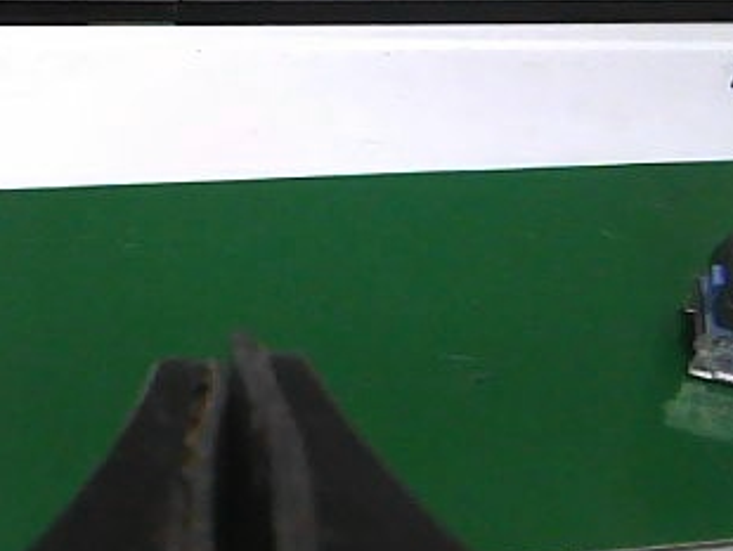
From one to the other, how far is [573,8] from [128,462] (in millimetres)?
573

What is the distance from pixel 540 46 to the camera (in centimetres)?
60.0

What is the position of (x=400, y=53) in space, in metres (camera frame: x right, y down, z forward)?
(0.017, -0.111, 0.577)

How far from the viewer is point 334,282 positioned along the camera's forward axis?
376mm

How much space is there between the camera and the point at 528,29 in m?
0.608

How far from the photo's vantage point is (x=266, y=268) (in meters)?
0.376

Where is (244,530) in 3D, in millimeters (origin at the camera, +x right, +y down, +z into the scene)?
(-11, 23, 106)

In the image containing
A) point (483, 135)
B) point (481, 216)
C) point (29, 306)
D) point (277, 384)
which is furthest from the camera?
point (483, 135)

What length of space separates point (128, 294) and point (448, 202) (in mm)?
120

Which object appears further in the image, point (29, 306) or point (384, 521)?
point (29, 306)

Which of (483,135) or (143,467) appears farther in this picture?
(483,135)

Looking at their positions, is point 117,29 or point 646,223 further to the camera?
point 117,29

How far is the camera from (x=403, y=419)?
0.346 metres

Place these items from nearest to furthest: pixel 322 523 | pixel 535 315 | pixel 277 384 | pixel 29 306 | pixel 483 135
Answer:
pixel 322 523, pixel 277 384, pixel 29 306, pixel 535 315, pixel 483 135

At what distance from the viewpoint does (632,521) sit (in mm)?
337

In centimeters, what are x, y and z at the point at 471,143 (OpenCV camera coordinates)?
(4.8, -6.1, 54.0)

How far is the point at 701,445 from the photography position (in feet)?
1.175

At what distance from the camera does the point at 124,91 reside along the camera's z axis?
52.4cm

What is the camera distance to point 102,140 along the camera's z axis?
49.8cm

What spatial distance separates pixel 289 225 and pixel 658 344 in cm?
12.2

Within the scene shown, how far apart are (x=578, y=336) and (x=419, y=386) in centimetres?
5.7

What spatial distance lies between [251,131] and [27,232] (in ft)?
0.563

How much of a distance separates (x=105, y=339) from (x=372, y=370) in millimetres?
81
